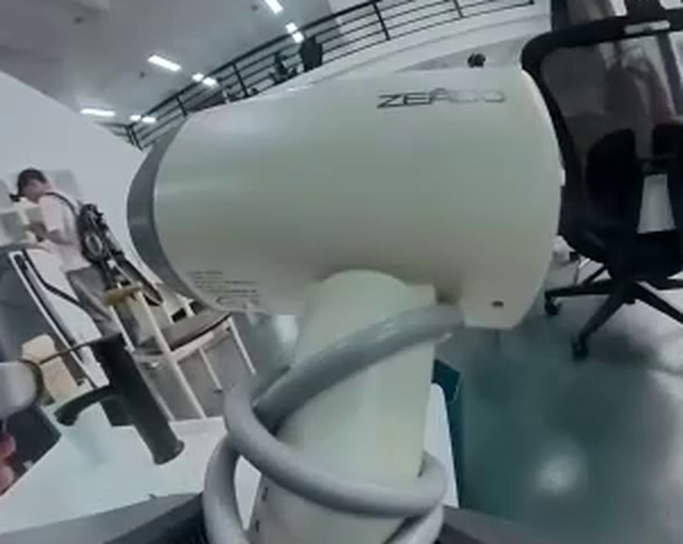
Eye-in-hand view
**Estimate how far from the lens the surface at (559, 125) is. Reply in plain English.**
The depth is 29.2 inches.

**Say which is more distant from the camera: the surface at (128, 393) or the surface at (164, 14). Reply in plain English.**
The surface at (164, 14) is the farther one.

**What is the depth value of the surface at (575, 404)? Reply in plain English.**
About 33.4 inches from the camera.

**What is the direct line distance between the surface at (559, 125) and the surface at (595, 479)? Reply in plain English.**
About 32.6 inches apart.

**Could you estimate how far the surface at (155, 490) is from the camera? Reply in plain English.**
It's roughly 12.6 inches from the lens.

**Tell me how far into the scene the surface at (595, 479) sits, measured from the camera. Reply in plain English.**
It's about 24.2 inches away.

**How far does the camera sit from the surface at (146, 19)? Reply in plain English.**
I'd say 190.5 inches.

